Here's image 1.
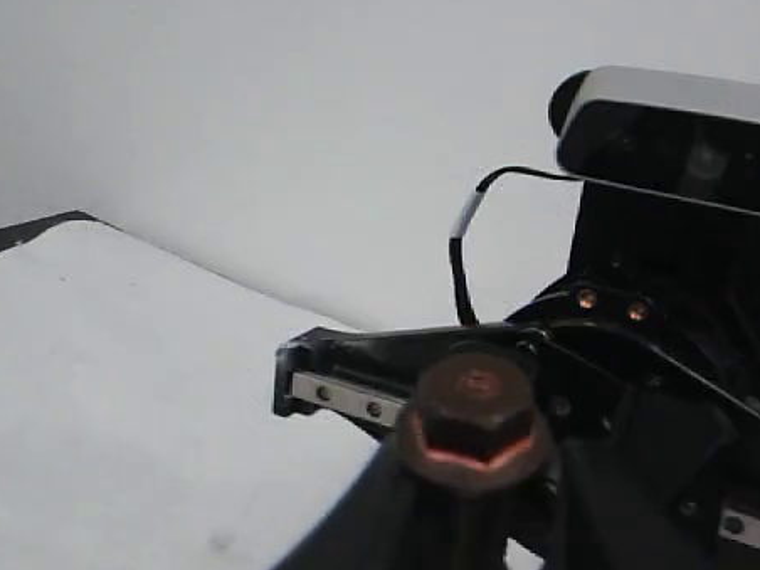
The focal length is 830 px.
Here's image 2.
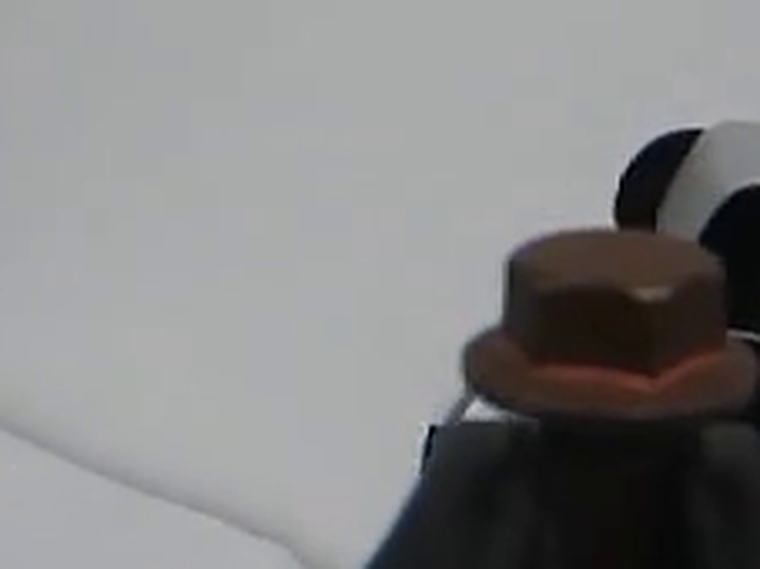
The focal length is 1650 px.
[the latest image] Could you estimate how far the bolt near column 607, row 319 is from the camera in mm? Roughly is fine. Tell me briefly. The z-distance from the camera to the bolt near column 607, row 319 is 105 mm.
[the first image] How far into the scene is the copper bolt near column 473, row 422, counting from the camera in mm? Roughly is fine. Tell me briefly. The copper bolt near column 473, row 422 appears at a camera distance of 102 mm.
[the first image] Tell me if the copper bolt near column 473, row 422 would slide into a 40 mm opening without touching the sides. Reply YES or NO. YES.
